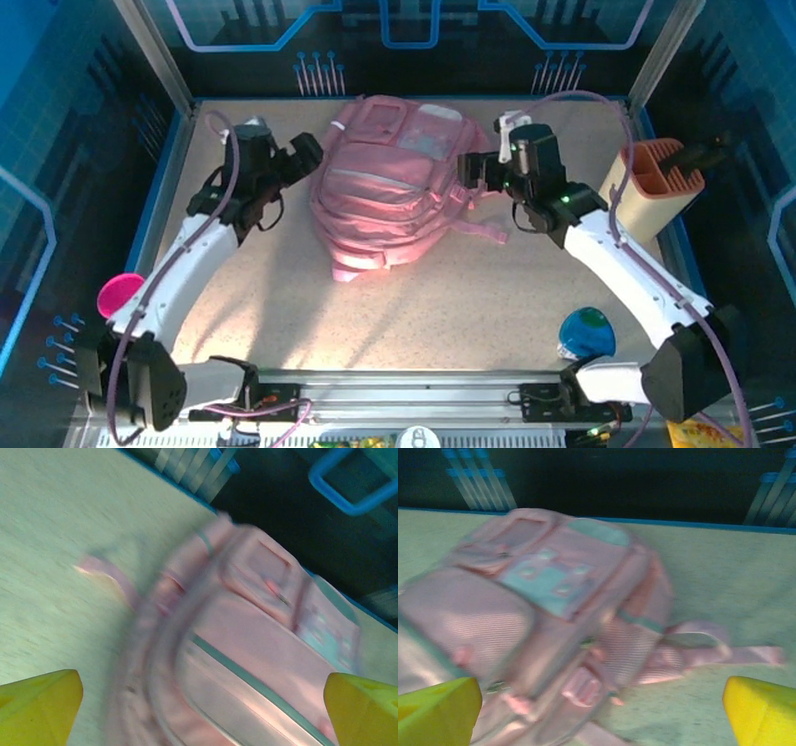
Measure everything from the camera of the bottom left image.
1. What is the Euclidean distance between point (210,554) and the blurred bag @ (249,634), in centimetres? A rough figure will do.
15
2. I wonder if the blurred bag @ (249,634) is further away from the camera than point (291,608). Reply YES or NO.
NO.
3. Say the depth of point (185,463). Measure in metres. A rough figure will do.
0.44
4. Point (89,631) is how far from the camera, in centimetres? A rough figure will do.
29
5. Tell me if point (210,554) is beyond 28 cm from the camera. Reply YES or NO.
YES.
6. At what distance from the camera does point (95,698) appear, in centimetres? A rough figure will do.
27
